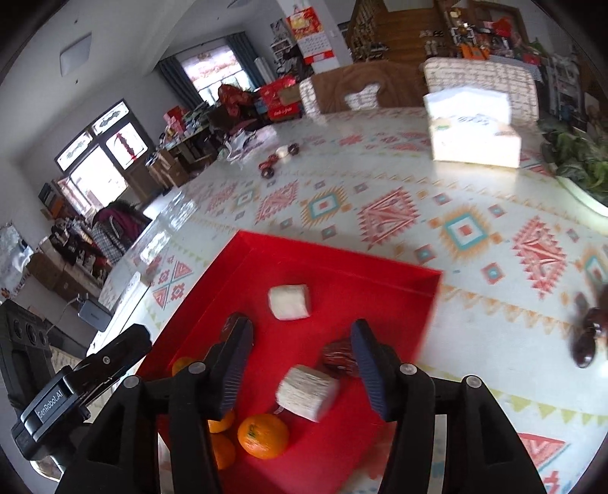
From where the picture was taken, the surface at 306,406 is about five inches away.
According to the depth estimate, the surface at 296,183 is fifteen inches from the camera.
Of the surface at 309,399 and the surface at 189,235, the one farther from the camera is the surface at 189,235.
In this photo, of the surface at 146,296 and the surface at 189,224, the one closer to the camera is the surface at 146,296.
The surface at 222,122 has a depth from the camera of one hundred thirteen inches.
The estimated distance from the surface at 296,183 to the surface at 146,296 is thirteen inches.
